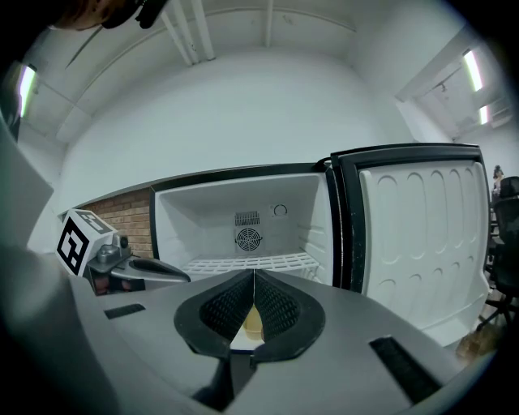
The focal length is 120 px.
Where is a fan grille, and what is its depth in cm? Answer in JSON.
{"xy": [247, 240], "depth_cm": 43.1}
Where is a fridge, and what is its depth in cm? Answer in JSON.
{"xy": [212, 227], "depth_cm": 44.3}
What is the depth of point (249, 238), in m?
0.43
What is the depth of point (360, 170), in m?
0.16
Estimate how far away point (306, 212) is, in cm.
31.7
